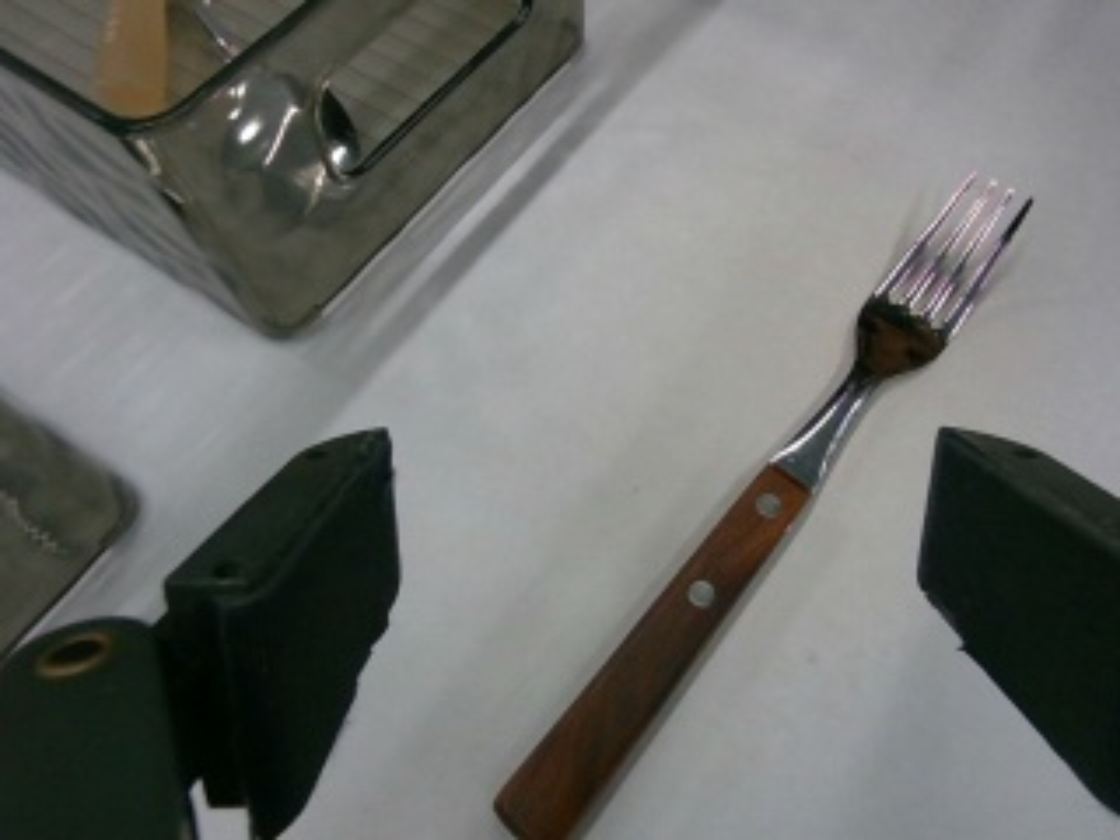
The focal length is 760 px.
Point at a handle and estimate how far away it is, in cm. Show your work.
Location: (547, 796)
Edge pixels: (627, 634), (681, 678)
Size in the image = √((681 − 627)² + (678 − 634)²) = 70 px
Physical size ≈ 1.5 cm
Distance = focal length × physical size ÷ size in the image = 760 × 1.5 ÷ 70 = 16.3 cm
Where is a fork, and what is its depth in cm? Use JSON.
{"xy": [918, 306], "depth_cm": 21.3}
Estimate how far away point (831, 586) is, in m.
0.179
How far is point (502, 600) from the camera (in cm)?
17.8
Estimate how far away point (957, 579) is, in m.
0.092
